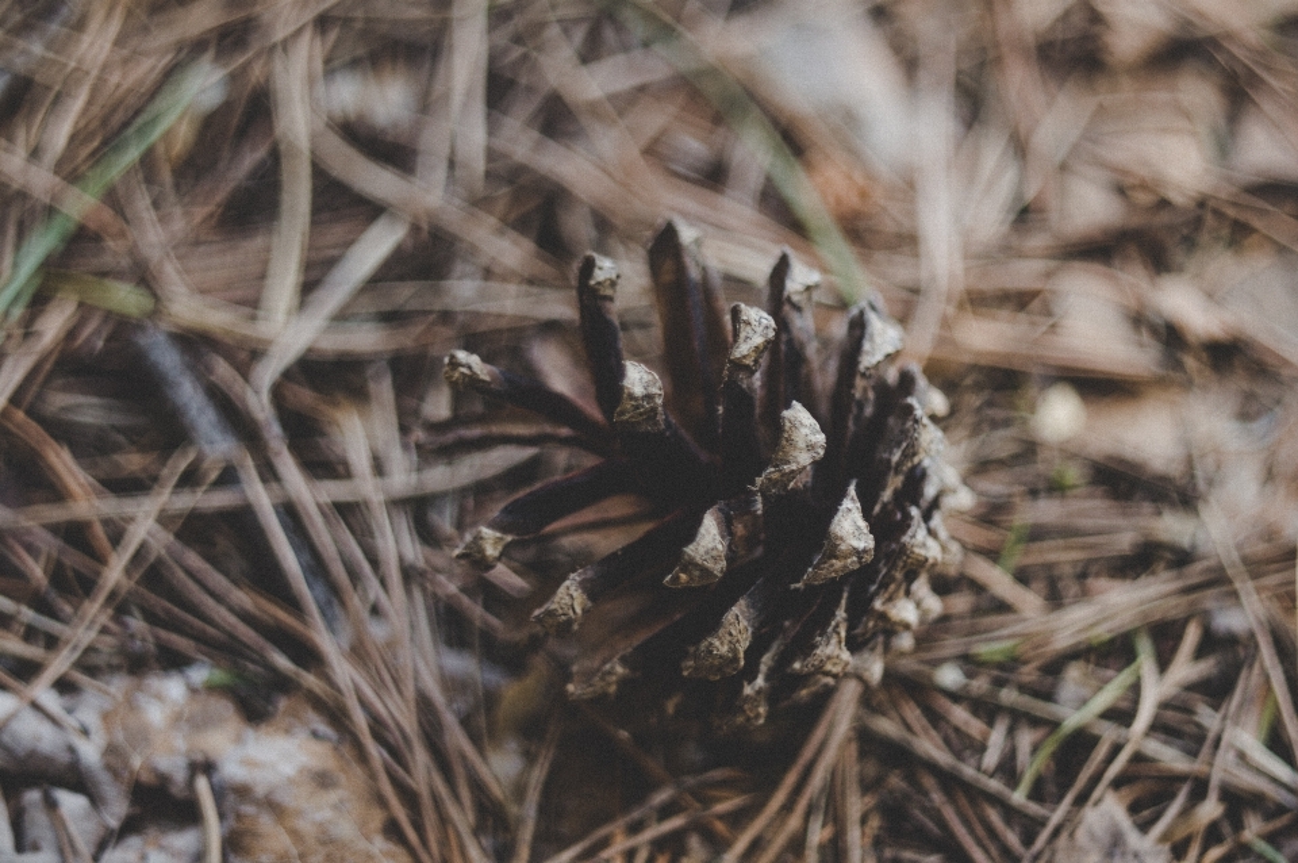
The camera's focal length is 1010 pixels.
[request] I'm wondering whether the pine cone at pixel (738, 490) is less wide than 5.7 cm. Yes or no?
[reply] yes
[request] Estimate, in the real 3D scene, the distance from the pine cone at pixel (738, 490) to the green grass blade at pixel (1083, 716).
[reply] roughly 45 mm
